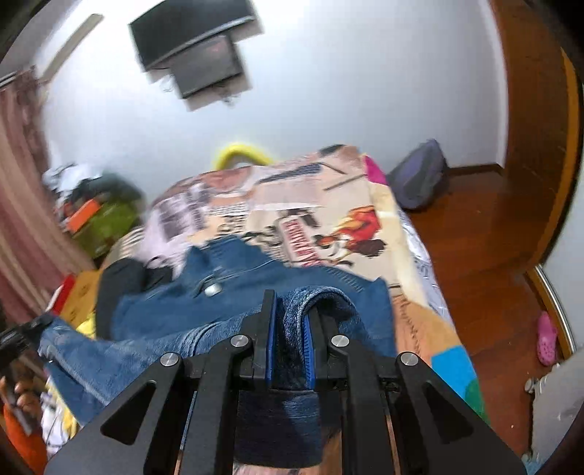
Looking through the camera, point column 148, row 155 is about 51.5 inches away.
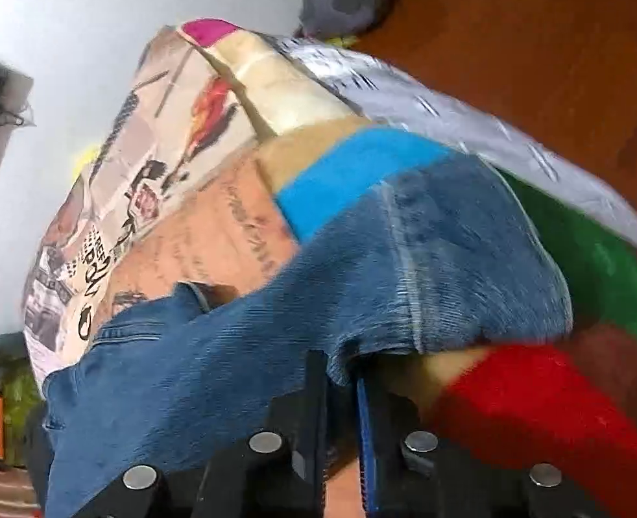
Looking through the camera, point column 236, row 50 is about 22.5 inches away.
